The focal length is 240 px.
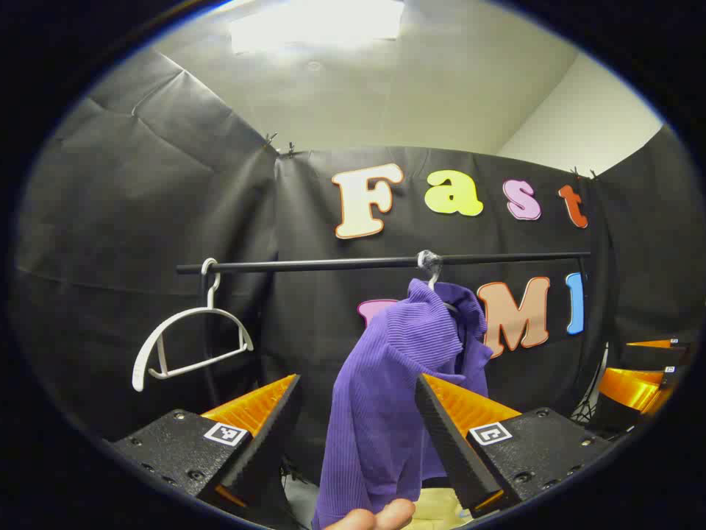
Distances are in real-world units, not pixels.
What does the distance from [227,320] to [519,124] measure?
273.2 cm

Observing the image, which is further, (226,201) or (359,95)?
(359,95)

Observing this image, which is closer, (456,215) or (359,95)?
(456,215)

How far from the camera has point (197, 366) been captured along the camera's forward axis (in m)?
0.249

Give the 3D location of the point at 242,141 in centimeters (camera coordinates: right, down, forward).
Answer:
(-38.2, -47.8, 63.5)

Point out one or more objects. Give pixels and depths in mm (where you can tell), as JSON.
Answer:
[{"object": "empty white hanger", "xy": [184, 346]}, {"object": "shirt", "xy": [390, 383], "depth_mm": 209}]

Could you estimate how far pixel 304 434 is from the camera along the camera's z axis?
0.554 meters

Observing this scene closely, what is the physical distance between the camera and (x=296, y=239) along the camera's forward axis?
768 millimetres

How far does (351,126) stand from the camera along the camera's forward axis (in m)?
1.762

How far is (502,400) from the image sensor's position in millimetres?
563

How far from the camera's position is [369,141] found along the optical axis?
1976 mm

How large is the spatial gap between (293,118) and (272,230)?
62.27 inches

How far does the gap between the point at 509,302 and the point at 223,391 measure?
2.966ft

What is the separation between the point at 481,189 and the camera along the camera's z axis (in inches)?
30.95

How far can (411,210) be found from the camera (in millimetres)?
774

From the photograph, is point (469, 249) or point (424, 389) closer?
point (424, 389)

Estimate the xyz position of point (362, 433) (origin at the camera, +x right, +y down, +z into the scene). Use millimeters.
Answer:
(8, 191, 178)

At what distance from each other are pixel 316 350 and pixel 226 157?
2.367 feet
